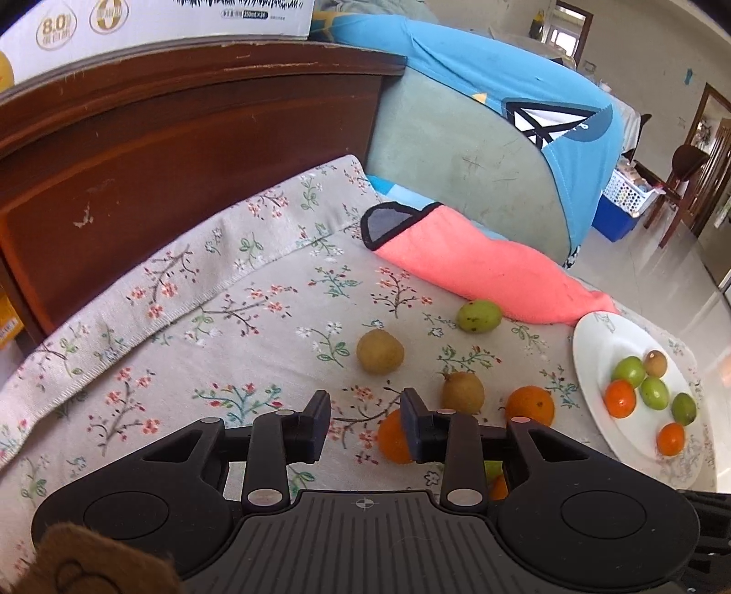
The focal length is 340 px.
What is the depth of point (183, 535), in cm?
4.6
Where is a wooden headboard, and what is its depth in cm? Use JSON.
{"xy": [120, 153], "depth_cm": 15.8}
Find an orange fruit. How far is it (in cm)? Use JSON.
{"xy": [529, 400], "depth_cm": 19.3}
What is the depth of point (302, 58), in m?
0.22
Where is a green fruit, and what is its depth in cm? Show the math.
Position in the image: (478, 316)
Edge pixels: (479, 299), (479, 332)
Size in pixels = 332 - 299 = 33 px
Real size ≈ 2.5 cm
Distance = focal length × real size / size in pixels = 340 × 2.5 / 33 = 25.8 cm
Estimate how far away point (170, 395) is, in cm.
17.8
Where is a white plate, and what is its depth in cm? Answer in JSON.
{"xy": [605, 339], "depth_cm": 28.2}
